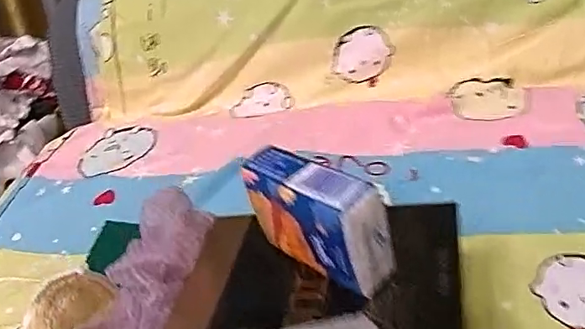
Query: Tell me the distance from the viewpoint to the black flat box near x=426, y=279. Give it in m. Answer in JSON.
Result: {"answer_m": 0.24}
Query: Find a blue-orange tissue pack. Give the pixel, then the depth in m. Answer in JSON.
Result: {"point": [326, 229], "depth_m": 0.21}
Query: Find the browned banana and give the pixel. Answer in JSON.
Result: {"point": null}
